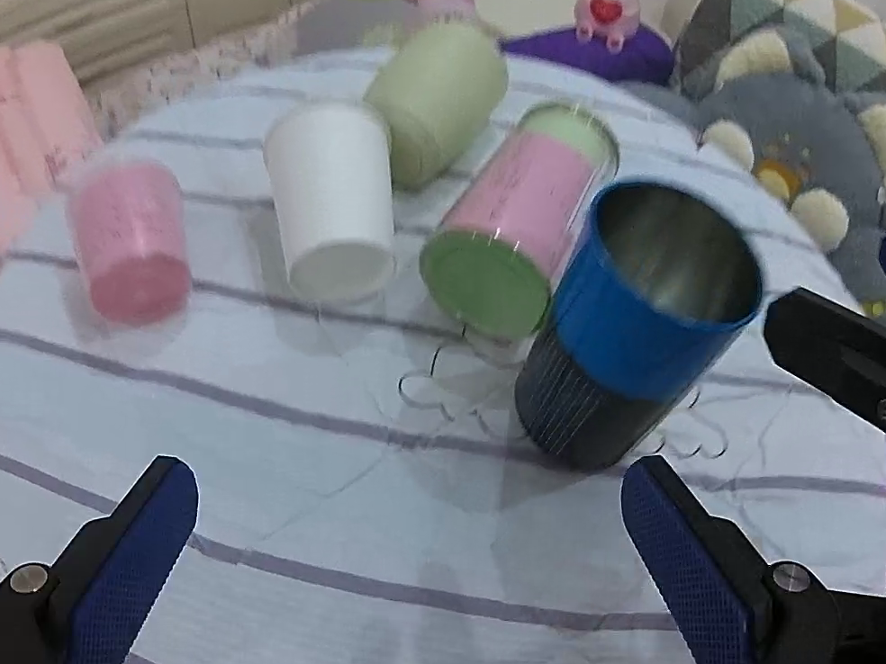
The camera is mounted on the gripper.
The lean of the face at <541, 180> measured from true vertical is 84°.
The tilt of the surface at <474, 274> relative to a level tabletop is 89°.
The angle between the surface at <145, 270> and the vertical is 6°.
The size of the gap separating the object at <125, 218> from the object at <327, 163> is 1.8 inches.
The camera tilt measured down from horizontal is 52°.
